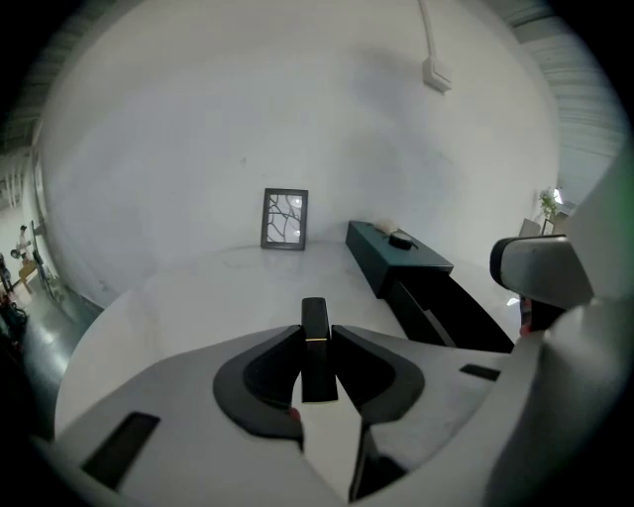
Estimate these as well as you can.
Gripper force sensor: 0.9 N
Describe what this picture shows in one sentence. A wide-angle view shows a gripper with a slim black object with a gold band between its fingers, above a white table with a framed picture and a dark green box with an open drawer against a white wall.
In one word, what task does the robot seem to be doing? Tidying
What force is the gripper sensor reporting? The gripper force sensor reports 0.9 N.
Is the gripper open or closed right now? The gripper is closed around a small black object.
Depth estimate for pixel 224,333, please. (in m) 0.160
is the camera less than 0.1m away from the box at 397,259 No
